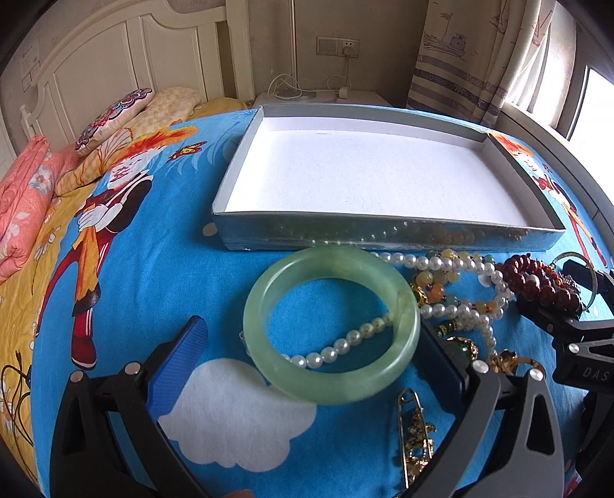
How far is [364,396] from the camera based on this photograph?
7.4 centimetres

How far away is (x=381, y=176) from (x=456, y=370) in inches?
6.35

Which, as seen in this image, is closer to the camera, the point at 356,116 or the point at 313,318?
the point at 313,318

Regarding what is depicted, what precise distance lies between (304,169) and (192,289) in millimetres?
127

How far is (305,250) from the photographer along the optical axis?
118 mm

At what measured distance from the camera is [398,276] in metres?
0.104

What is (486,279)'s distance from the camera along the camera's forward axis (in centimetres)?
12.3

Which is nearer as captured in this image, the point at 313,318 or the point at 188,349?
the point at 188,349

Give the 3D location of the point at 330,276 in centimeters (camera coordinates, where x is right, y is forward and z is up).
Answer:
(1.3, 12.4, -1.3)

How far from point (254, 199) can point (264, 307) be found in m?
0.091

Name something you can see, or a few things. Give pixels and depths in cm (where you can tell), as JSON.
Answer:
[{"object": "pearl strand", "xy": [436, 263]}, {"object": "curtain", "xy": [472, 57]}, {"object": "gold safety pin", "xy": [413, 437], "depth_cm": 7.5}, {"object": "shallow grey box", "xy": [376, 229], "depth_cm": 12.3}, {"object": "pink quilt", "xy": [19, 202]}, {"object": "pale green jade bangle", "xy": [330, 323]}]

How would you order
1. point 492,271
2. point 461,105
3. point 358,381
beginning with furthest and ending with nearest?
point 461,105, point 492,271, point 358,381

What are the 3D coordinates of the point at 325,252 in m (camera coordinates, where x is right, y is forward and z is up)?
(0.010, 0.117, 0.000)

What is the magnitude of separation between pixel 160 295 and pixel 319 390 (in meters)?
0.108

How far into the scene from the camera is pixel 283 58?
0.692m

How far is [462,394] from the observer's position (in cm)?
5.4

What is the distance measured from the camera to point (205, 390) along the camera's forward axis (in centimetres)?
9.3

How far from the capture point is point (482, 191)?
0.181 metres
